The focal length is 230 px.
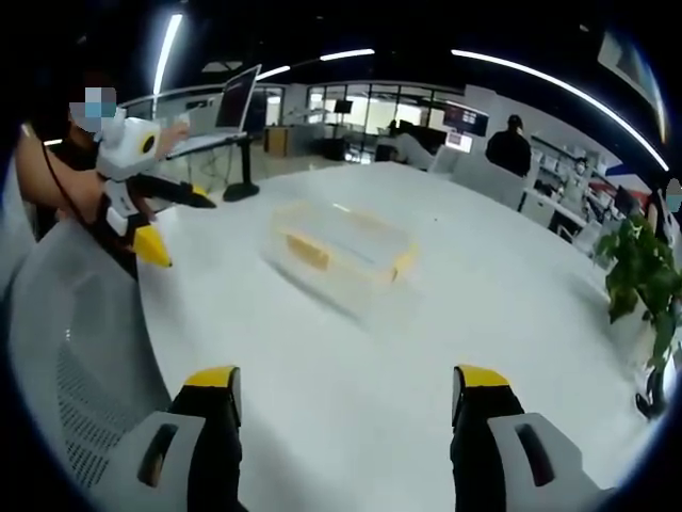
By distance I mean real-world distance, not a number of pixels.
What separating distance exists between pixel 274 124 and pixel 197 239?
561.7cm

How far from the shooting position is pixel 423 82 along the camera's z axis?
3.996 metres

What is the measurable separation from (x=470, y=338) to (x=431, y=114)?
5.803 m

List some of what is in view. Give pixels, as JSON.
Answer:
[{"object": "plant", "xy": [639, 277]}, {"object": "container", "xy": [343, 251]}]

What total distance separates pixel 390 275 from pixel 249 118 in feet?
19.321

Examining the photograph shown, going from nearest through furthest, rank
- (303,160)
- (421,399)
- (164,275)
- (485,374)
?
(485,374) < (421,399) < (164,275) < (303,160)

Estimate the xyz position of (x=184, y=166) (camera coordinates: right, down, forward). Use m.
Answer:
(-0.708, -0.427, 0.753)

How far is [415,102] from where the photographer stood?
4285 millimetres

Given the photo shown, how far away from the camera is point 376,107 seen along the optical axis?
179.12 inches

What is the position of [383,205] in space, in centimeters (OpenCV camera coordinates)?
(9.8, -14.5, 55.0)

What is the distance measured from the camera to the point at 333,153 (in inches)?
178.20

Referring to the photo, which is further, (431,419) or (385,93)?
(385,93)

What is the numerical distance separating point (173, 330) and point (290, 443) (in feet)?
0.590

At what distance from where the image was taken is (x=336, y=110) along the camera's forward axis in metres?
3.996

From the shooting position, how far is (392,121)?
164.75 inches

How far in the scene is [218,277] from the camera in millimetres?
279

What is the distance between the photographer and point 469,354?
218 millimetres

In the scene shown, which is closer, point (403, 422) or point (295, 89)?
point (403, 422)
